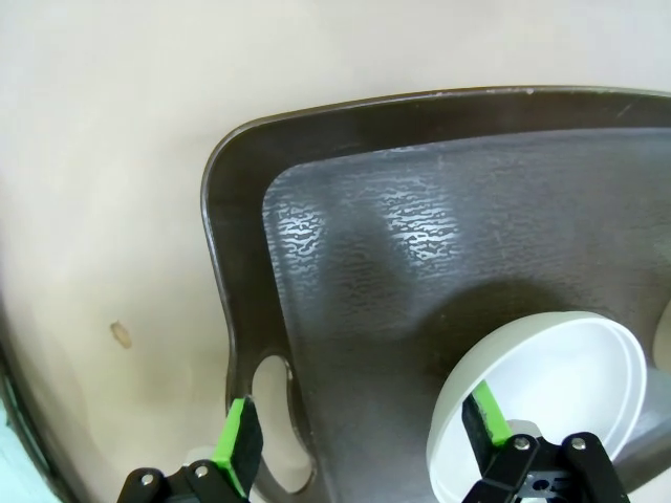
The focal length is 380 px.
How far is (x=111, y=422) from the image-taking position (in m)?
0.173

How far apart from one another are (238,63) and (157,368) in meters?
0.148

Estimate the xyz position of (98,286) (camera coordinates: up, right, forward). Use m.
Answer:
(-0.013, -0.110, 0.157)

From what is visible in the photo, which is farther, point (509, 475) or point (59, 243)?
point (59, 243)

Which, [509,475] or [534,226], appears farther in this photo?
[534,226]

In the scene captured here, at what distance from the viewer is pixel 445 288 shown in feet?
0.574

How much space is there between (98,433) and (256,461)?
12.6cm

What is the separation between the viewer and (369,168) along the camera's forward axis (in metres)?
0.161

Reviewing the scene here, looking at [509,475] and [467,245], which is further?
[467,245]

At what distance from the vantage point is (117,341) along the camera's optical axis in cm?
16.4

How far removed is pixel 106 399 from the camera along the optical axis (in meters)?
0.169

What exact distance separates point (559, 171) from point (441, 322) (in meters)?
0.100

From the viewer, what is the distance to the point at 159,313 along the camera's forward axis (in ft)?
0.540

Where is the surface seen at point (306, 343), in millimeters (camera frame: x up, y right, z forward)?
(-39, -11, 174)

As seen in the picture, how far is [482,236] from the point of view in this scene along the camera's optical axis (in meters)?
0.171

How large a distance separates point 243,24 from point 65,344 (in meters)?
0.178

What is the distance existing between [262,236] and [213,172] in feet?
0.114

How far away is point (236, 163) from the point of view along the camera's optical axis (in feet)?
0.501

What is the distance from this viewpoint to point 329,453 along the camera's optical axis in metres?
0.189

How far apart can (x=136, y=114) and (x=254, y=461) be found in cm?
14.8

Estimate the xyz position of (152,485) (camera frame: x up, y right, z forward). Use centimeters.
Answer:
(-5.9, -4.7, 8.0)
